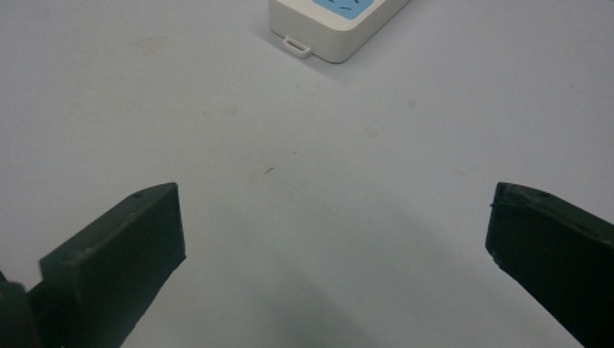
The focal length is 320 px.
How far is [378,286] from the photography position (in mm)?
151

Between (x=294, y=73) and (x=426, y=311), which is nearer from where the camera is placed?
(x=426, y=311)

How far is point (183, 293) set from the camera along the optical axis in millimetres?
141

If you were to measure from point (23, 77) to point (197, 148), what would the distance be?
125 mm

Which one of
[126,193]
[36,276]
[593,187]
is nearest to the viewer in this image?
[36,276]

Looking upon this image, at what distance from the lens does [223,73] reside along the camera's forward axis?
216 mm

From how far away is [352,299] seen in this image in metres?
0.147

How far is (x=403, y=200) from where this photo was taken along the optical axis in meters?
0.177

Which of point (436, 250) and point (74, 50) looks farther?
point (74, 50)

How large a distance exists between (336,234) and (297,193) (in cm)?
3.0

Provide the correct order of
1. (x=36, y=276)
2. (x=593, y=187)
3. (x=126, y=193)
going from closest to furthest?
1. (x=36, y=276)
2. (x=126, y=193)
3. (x=593, y=187)

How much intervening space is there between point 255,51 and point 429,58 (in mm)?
134

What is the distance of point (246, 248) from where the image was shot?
0.154 metres

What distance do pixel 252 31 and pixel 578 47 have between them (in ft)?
0.926

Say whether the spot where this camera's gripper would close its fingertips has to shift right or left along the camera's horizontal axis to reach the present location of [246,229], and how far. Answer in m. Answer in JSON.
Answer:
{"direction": "left", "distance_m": 0.039}

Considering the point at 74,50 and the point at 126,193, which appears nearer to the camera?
the point at 126,193

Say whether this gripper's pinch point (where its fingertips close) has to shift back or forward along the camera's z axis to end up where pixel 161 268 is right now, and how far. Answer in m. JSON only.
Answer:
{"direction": "back", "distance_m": 0.033}

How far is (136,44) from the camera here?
0.731ft

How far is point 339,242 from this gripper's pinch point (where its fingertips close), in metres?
0.057

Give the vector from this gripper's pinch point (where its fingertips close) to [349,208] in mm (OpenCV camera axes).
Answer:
(15, 12, 59)

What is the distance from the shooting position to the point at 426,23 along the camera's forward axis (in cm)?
27.0

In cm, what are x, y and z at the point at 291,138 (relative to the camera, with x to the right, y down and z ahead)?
(-0.9, -2.1, 19.2)

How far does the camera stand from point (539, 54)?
264mm

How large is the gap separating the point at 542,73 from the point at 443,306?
0.704ft

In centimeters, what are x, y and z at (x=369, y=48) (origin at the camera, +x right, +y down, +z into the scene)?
(4.9, -9.7, 24.4)

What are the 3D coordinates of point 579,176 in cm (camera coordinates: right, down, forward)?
(17.4, 0.2, 19.9)

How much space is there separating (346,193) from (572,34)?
11.09 inches
